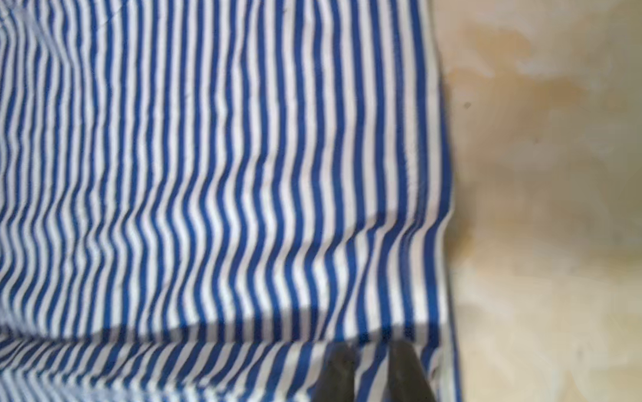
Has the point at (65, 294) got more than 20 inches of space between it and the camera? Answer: Nope
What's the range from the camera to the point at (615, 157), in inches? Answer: 4.9
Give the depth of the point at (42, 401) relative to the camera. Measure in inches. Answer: 9.2
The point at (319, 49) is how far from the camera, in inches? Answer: 6.5
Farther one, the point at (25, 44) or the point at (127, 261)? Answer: point at (25, 44)
